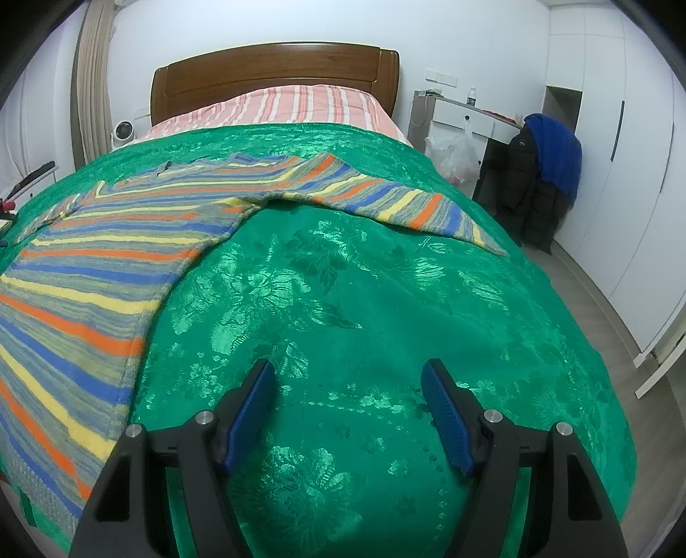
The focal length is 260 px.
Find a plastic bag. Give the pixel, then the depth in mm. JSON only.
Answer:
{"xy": [455, 150], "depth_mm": 1324}

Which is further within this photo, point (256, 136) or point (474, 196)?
point (474, 196)

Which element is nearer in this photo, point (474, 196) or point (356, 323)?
point (356, 323)

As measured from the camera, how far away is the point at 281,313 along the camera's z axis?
0.482 ft

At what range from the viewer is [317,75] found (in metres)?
1.29

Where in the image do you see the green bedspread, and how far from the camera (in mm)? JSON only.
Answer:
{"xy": [365, 301], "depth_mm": 156}

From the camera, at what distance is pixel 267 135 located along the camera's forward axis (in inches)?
24.15

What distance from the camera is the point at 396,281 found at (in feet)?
0.57

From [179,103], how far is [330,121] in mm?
1227

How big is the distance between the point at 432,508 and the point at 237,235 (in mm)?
222

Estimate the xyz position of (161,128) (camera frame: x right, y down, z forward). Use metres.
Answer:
(-1.255, -1.150, 1.200)

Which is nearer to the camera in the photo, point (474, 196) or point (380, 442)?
point (380, 442)

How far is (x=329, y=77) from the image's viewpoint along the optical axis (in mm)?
1301

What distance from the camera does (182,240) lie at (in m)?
0.19

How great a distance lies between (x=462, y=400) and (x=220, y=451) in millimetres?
80

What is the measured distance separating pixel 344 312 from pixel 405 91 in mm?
2070

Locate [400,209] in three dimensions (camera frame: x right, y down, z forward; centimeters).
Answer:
(5.6, -8.8, 25.5)

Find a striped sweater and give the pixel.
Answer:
[99, 258]

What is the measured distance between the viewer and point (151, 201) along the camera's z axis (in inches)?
10.01

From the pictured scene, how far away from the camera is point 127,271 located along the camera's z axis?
15.4cm

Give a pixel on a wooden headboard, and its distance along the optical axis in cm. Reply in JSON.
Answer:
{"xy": [275, 77], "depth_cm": 125.6}
